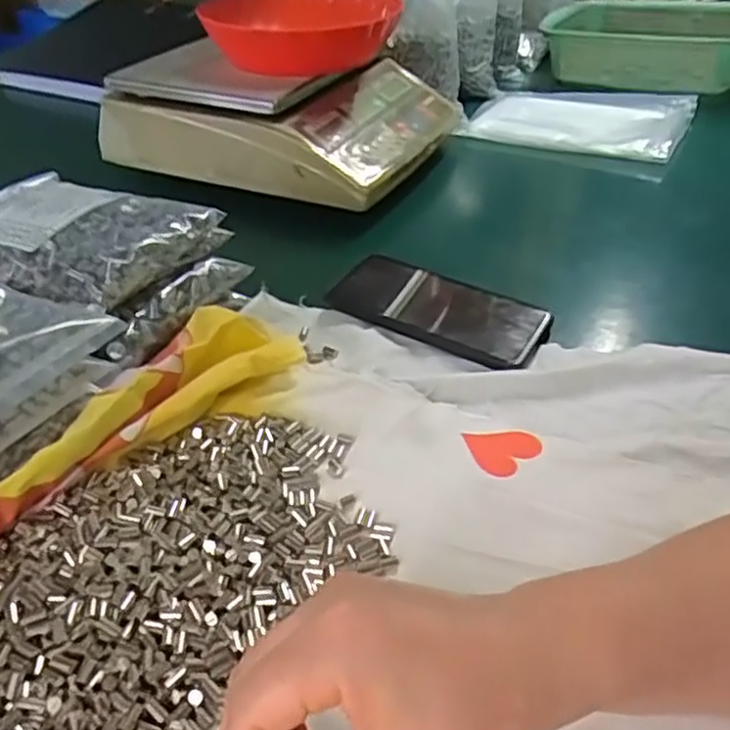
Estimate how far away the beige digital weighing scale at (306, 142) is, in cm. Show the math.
Edge pixels: (101, 158), (460, 116)
Actual size parallel to the image plane ≈ 40.1 cm
Apparent size = √((460 − 101)² + (158 − 116)²) = 361 px
Focal length ≈ 700 px
Depth = focal length × actual size ÷ apparent size = 700 × 40.1 ÷ 361 = 77.8 cm
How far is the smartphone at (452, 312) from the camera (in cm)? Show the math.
Edge pixels: (340, 280), (539, 346)
Actual size parallel to the image plane ≈ 16.1 cm
Apparent size = √((539 − 340)² + (346 − 280)²) = 210 px
Depth = focal length × actual size ÷ apparent size = 700 × 16.1 ÷ 210 = 53.7 cm
